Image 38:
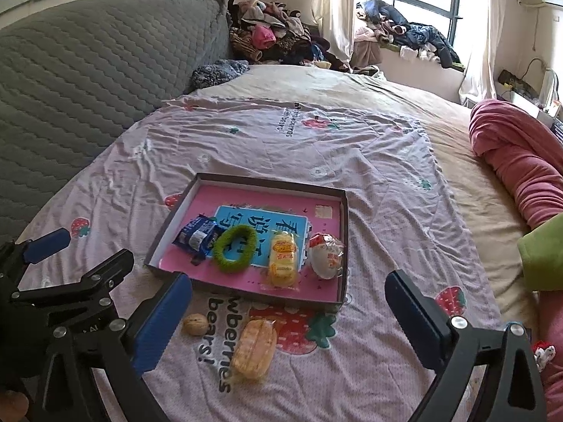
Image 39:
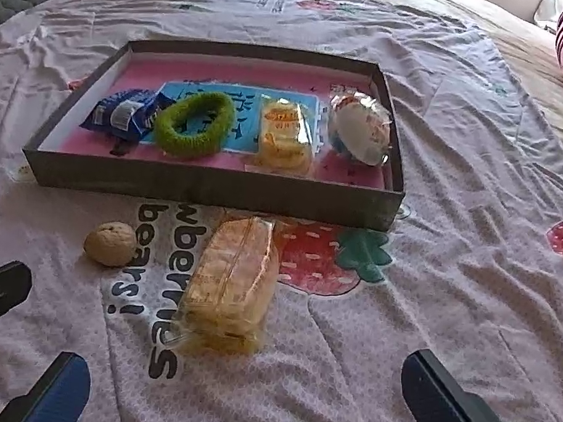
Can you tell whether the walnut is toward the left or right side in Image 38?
left
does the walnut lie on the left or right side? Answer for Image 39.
left
